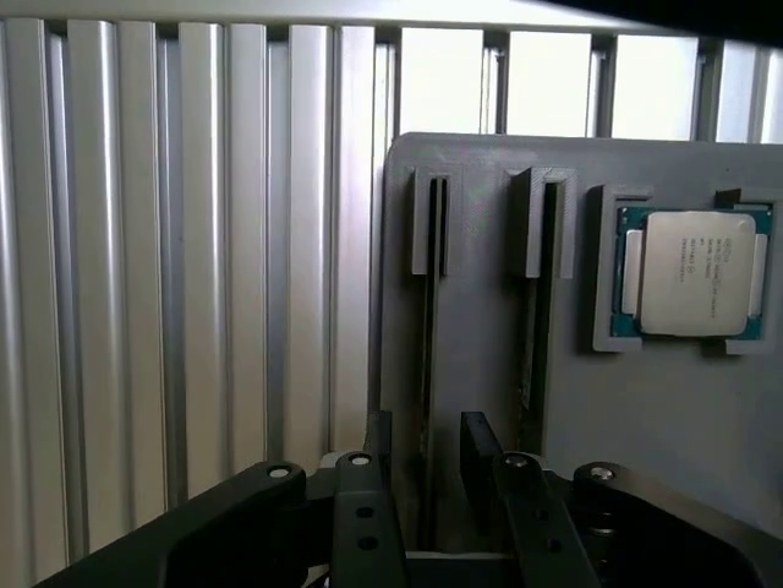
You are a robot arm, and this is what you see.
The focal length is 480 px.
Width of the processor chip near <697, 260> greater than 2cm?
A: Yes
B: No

A

